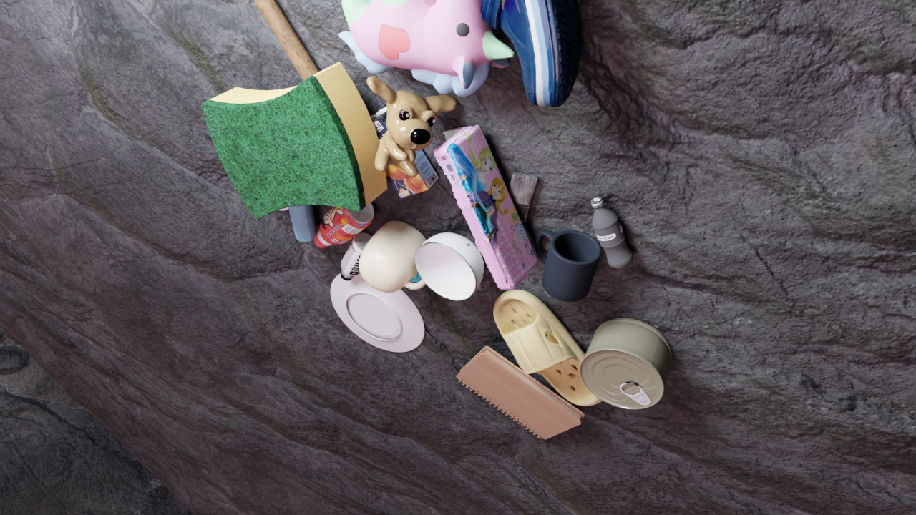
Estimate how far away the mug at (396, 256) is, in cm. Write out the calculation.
Opposite edges: (409, 224), (374, 288)
Actual size across the line of sight ≈ 12.1 cm
Apparent size = √((409 − 374)² + (288 − 224)²) = 73 px
Focal length ≈ 660 px
Distance = focal length × actual size / apparent size = 660 × 12.1 / 73 = 109.4 cm
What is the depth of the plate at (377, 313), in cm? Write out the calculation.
Opposite edges: (330, 298), (424, 331)
Actual size across the line of sight ≈ 19.2 cm
Apparent size = √((424 − 330)² + (331 − 298)²) = 100 px
Distance = focal length × actual size / apparent size = 660 × 19.2 / 100 = 126.7 cm
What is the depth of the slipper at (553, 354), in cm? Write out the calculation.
Opposite edges: (501, 293), (587, 406)
Actual size across the line of sight ≈ 23.6 cm
Apparent size = √((587 − 501)² + (406 − 293)²) = 142 px
Distance = focal length × actual size / apparent size = 660 × 23.6 / 142 = 109.7 cm
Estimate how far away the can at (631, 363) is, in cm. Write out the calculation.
Opposite edges: (580, 363), (670, 363)
Actual size across the line of sight ≈ 13.9 cm
Apparent size = 670 − 580 = 90 px
Distance = focal length × actual size / apparent size = 660 × 13.9 / 90 = 101.9 cm
